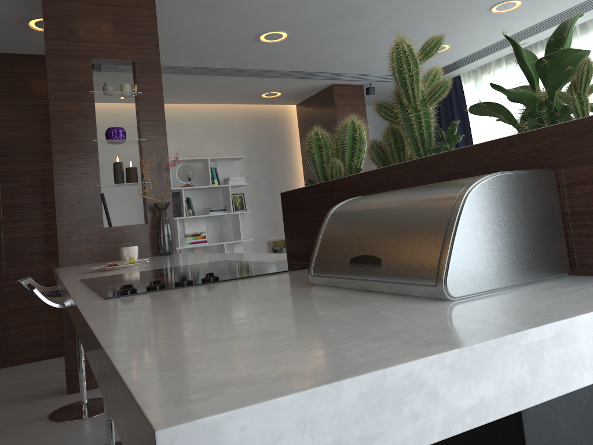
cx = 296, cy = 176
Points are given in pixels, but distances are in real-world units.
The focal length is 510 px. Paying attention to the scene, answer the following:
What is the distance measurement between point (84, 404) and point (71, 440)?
0.42 m

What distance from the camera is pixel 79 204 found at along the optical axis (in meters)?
3.24

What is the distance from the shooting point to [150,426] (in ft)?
0.98

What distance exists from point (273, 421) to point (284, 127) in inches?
277

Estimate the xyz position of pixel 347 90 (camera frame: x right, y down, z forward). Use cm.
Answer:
(65, -109, 645)

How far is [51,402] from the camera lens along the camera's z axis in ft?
9.70

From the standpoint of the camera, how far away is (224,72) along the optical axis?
5421 millimetres

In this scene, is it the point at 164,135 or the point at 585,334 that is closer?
the point at 585,334

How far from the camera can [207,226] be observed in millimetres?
6611

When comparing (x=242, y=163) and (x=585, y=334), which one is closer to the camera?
(x=585, y=334)

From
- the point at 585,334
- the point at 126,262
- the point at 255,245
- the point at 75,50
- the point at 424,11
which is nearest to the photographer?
the point at 585,334

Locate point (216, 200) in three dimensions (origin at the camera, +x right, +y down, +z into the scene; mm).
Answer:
(-1052, 306, 6712)

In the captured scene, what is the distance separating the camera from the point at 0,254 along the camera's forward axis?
13.4 ft

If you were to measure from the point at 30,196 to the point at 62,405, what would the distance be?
1970 mm

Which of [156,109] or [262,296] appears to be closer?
[262,296]

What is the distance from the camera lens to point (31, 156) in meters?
4.27

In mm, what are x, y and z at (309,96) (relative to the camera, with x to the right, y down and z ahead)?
(175, -1080, 6879)

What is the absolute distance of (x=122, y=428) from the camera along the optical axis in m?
0.42

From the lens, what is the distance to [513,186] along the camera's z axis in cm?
65

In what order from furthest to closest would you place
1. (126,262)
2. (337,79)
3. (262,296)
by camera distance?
(337,79)
(126,262)
(262,296)

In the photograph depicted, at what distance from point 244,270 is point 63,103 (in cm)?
249

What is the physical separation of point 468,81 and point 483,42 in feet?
4.35

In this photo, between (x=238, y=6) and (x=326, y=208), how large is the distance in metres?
3.00
